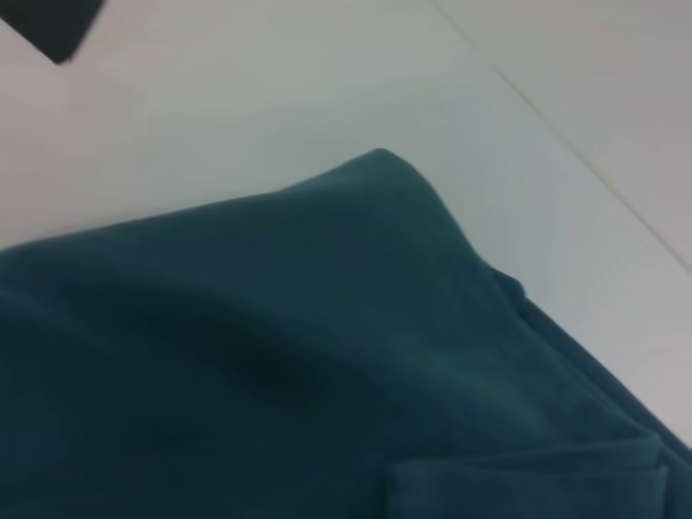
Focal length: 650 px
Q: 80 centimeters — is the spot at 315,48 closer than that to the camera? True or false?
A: True
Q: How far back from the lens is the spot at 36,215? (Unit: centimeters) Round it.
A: 26
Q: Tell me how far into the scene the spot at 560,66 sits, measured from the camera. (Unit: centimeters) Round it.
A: 42
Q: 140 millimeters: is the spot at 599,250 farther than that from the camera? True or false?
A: True
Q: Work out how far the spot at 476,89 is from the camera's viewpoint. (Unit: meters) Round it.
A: 0.38
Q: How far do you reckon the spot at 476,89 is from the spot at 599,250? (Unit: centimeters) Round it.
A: 12
